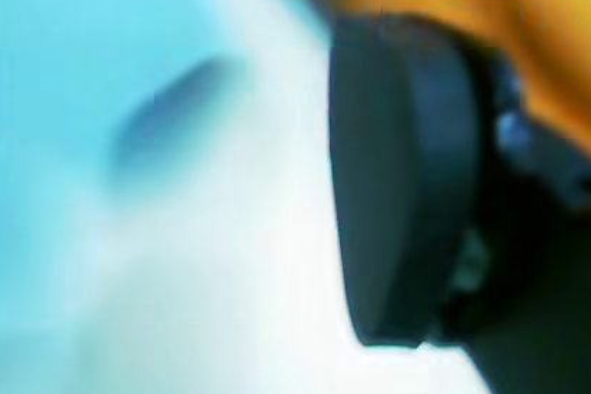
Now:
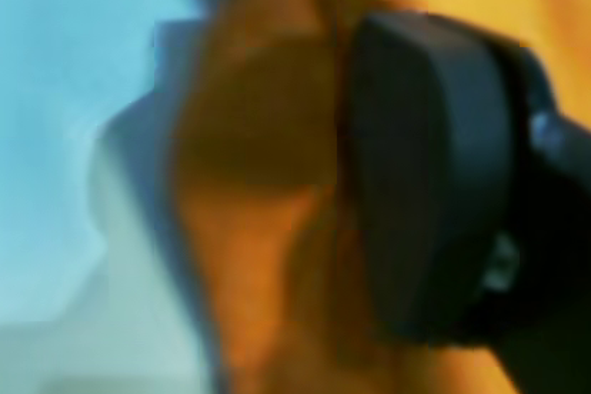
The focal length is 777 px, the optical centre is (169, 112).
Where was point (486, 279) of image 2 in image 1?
on the gripper
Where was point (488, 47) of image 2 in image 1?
on the gripper
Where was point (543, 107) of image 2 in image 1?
on the gripper
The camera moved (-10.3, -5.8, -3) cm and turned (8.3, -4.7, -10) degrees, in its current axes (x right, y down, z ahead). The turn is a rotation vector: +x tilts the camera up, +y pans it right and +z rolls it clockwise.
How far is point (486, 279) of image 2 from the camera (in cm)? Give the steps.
Match in image 1: it moves with the camera, so can't triangulate
Depth ~ 8.3 cm
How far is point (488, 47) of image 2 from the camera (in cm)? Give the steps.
Match in image 1: it moves with the camera, so can't triangulate
Depth ~ 8.5 cm
